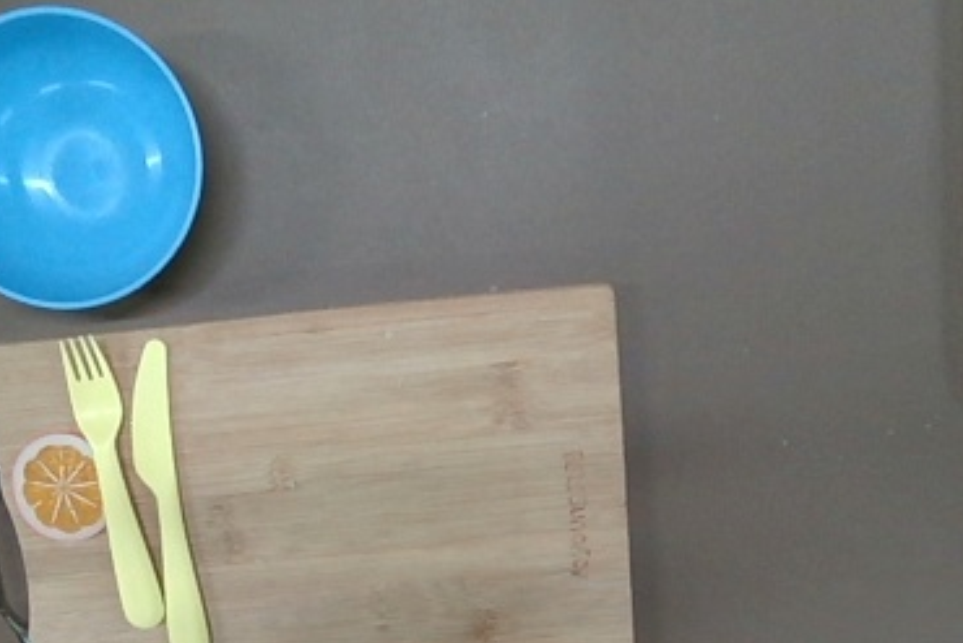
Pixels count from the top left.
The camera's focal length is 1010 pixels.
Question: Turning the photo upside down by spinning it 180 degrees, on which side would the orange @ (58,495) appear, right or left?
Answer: right

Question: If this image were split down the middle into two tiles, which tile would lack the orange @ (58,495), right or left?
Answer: right

